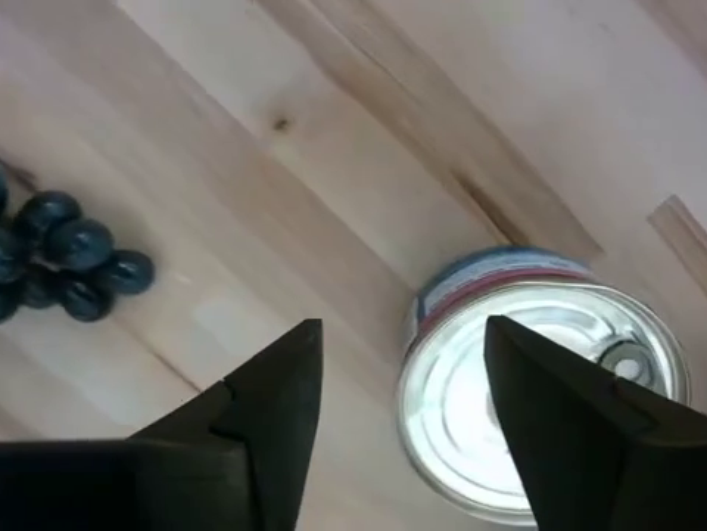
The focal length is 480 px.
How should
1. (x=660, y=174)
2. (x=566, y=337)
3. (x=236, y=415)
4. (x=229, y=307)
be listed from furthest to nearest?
(x=229, y=307) > (x=660, y=174) > (x=566, y=337) > (x=236, y=415)

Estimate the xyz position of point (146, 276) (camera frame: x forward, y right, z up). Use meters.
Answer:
(0.172, -0.073, -0.004)

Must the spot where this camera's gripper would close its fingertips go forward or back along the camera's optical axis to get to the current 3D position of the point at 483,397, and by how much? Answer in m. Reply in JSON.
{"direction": "forward", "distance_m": 0.035}

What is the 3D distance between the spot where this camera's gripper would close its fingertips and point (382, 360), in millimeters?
81

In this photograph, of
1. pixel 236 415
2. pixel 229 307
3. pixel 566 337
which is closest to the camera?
pixel 236 415

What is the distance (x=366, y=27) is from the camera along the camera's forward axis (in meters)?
0.149

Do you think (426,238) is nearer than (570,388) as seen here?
No

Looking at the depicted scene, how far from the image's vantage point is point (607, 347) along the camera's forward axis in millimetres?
132

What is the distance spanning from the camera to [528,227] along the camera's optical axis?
0.165 metres

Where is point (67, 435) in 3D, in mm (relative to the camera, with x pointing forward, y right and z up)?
(216, -127, -75)

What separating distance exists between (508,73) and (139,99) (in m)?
0.122

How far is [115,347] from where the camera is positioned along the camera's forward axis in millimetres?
197

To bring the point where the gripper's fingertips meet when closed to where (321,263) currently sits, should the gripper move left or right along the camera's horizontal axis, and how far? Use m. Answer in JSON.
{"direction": "left", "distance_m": 0.026}

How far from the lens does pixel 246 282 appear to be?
182 mm

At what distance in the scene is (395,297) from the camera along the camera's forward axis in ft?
0.585

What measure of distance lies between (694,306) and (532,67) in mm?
104

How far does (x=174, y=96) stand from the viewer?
16.1 centimetres

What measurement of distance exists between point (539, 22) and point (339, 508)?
206 millimetres

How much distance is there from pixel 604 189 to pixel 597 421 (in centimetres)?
11.7

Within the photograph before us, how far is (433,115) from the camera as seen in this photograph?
0.510 ft

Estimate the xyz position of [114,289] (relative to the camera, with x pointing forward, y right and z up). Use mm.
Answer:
(171, -84, -9)

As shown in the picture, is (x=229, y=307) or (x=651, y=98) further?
(x=229, y=307)

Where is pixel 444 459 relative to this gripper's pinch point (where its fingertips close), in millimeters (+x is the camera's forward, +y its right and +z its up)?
(39, 14, -42)

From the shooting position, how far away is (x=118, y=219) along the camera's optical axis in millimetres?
178

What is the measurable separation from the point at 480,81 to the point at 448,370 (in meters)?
0.091

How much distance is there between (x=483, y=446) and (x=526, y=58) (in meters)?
0.121

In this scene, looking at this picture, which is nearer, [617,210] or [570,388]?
[570,388]
